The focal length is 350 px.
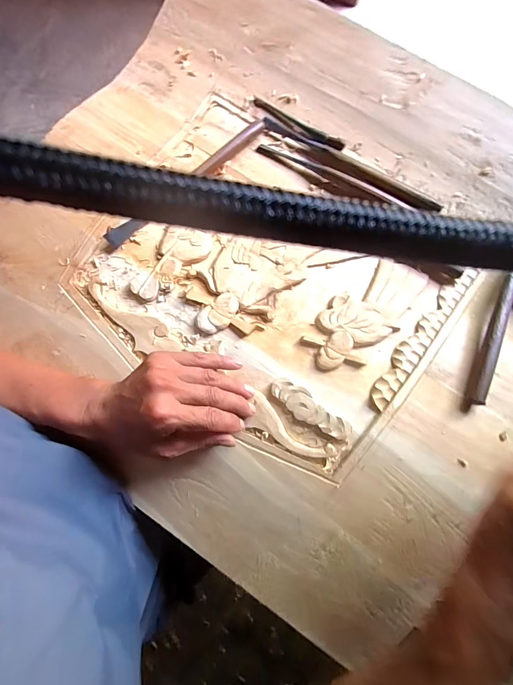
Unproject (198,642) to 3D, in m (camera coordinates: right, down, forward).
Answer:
(-0.135, 0.705, 0.821)

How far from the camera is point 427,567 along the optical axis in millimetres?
347

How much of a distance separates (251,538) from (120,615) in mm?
135

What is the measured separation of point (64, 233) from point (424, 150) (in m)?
0.467

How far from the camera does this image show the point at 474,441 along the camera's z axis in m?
0.367

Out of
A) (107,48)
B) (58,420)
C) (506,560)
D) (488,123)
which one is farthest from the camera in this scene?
(107,48)

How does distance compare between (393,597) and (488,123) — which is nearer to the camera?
(393,597)

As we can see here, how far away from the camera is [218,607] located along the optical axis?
0.812 metres

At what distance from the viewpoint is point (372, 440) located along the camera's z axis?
366mm

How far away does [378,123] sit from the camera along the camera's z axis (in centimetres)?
46.8

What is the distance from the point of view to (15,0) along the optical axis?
4.047ft

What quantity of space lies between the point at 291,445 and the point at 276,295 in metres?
0.169

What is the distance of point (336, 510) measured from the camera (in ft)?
1.176

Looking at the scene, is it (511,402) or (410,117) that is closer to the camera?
(511,402)

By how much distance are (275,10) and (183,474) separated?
623 mm

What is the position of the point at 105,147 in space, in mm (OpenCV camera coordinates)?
(-196, -253, 453)

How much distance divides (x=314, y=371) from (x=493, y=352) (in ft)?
0.643

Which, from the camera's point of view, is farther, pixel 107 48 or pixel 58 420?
pixel 107 48

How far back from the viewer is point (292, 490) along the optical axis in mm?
365

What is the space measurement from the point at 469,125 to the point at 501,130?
0.038 metres

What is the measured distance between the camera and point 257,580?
0.369 metres

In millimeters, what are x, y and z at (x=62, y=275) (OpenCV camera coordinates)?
(-228, -78, 409)

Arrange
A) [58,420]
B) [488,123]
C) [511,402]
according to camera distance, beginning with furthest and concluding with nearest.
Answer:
[488,123] → [511,402] → [58,420]
